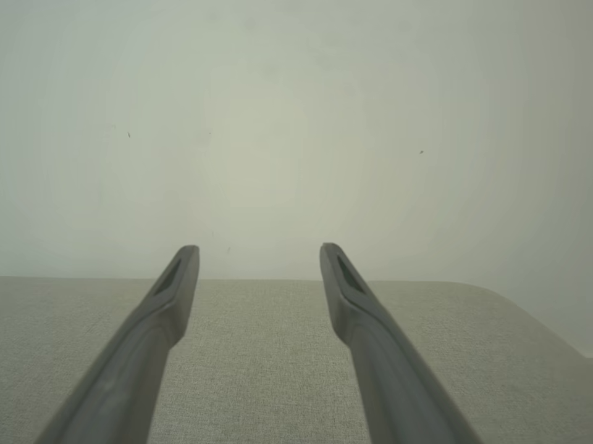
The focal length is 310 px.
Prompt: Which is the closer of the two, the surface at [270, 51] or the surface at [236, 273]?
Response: The surface at [270, 51]

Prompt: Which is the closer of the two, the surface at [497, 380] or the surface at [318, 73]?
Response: The surface at [497, 380]

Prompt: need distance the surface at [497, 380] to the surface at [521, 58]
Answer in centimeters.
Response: 54.4 cm

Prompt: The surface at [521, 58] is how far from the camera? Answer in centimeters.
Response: 56.1 cm

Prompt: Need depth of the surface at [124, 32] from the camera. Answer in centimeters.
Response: 55.0 cm

